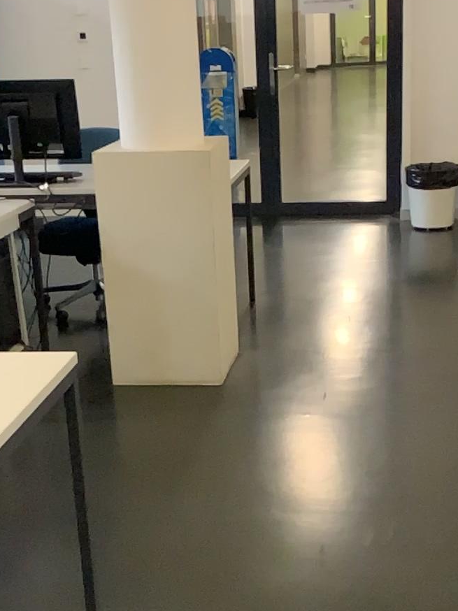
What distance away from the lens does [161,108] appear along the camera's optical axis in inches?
174

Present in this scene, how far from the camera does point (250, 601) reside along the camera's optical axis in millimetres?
2864

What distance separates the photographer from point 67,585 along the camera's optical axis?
118 inches

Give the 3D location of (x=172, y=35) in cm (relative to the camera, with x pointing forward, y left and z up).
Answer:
(439, 22, 104)

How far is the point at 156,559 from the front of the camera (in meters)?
3.11

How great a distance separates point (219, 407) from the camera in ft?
14.1

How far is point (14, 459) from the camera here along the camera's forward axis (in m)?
3.89

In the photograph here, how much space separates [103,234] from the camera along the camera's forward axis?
452 cm

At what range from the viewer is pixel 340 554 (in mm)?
3086

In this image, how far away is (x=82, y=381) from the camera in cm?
452
